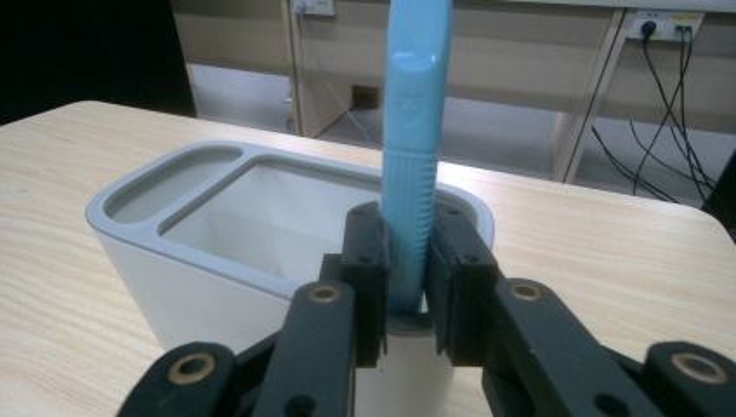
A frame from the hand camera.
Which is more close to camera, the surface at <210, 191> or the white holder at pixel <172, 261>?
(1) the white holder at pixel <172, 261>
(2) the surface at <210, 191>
1
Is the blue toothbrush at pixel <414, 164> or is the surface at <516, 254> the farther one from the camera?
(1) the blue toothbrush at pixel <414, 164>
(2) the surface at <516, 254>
2
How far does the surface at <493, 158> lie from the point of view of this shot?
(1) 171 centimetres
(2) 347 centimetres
1
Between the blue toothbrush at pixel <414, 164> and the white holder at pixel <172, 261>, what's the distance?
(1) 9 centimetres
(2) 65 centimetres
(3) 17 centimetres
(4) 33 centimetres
1
